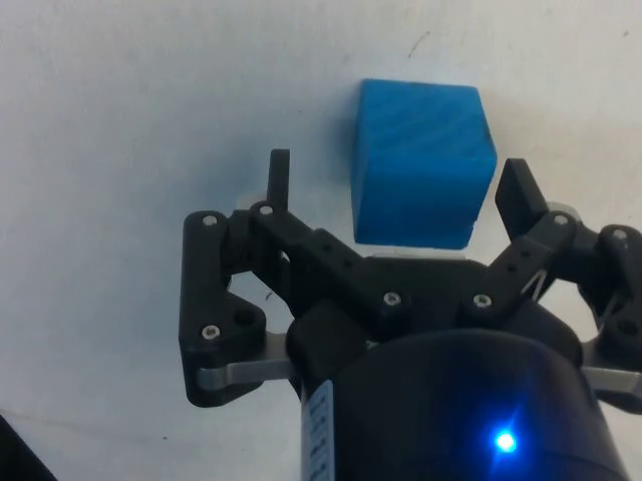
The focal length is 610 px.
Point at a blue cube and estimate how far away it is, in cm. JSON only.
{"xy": [424, 164], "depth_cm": 22.8}
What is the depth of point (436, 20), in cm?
24.1
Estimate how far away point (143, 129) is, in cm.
28.0
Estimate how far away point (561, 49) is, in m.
0.249
